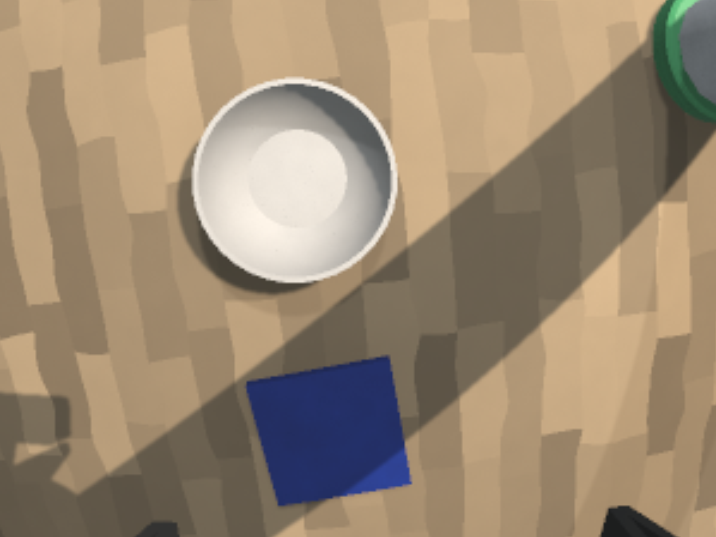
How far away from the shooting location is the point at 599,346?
359 mm

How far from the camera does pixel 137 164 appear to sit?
0.33 meters

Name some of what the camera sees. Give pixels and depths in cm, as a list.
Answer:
- tile (331, 430): 35.5 cm
- bowl (295, 180): 32.9 cm

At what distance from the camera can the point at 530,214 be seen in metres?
0.34

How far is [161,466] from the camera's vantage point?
365 millimetres

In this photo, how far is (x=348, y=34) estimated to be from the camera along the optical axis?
1.044ft

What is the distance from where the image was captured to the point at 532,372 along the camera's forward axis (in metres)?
0.36

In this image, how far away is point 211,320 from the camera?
0.35m
